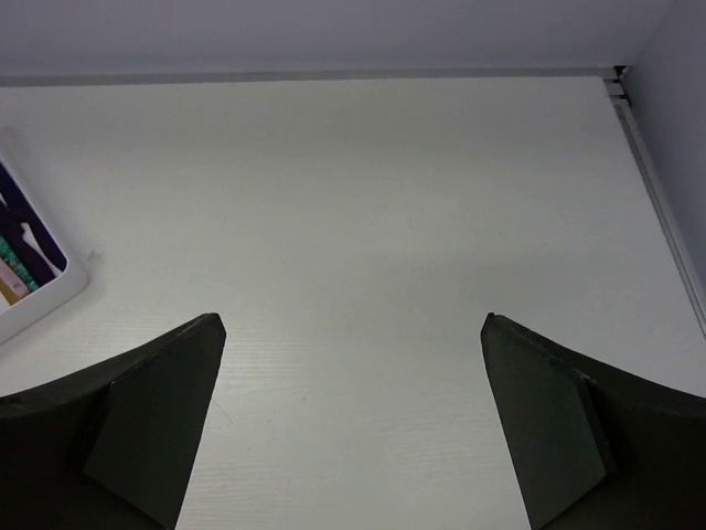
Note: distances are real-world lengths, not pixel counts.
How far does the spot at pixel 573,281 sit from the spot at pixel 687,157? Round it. 22 centimeters
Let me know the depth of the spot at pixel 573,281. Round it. 44 centimeters
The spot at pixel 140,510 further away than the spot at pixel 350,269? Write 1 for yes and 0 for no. 0
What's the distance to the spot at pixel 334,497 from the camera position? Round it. 36 centimeters
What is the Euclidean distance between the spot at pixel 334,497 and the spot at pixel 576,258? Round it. 33 centimeters
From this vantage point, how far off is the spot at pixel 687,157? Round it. 49 centimeters
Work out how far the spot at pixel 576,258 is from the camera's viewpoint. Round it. 45 centimeters
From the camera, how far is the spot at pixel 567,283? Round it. 44 centimeters
